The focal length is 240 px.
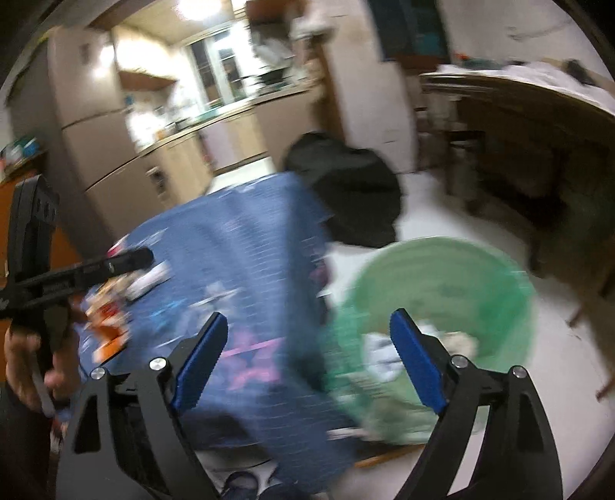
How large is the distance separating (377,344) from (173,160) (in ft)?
7.42

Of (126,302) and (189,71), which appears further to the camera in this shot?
(189,71)

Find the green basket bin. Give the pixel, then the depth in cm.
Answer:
(496,277), 24.6 cm

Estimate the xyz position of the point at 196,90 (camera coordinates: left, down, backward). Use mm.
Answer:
(1758, -2562, -2687)

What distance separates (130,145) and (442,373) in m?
1.68

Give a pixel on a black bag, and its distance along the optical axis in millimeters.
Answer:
[346,185], 1201 millimeters

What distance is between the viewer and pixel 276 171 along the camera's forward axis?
179.9 cm

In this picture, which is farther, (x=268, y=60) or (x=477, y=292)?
(x=268, y=60)

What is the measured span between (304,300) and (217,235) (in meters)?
0.22

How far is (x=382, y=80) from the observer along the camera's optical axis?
48.56 inches

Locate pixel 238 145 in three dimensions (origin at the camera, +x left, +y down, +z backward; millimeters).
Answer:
(1007, -1560, -2976)

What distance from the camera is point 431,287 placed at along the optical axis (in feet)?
1.15

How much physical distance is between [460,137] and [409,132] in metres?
0.46

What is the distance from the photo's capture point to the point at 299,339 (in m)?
0.25

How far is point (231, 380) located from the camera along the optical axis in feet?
0.65

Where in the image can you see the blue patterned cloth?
(246, 246)

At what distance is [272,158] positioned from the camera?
5.709 ft

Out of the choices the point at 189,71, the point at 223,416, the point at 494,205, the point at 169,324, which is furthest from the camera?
the point at 189,71

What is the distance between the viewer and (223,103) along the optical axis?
3.01 metres

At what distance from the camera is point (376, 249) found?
3.592 feet
